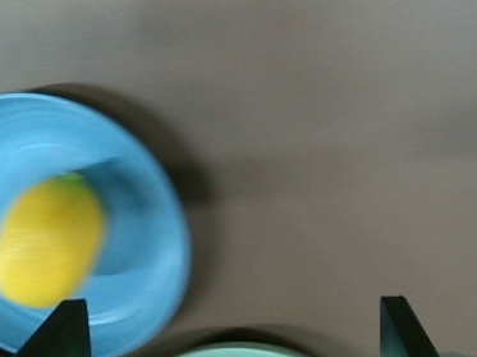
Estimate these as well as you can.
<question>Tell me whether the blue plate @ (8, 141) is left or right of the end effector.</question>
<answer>Left, no doubt.</answer>
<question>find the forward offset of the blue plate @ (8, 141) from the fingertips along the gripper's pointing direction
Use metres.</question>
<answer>The blue plate @ (8, 141) is 0.171 metres ahead.</answer>
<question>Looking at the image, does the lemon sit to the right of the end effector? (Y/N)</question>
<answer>N</answer>
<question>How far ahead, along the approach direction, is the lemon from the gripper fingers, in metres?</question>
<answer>Approx. 0.126 metres.</answer>
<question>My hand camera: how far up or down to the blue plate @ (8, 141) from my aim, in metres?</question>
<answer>0.028 metres up.</answer>
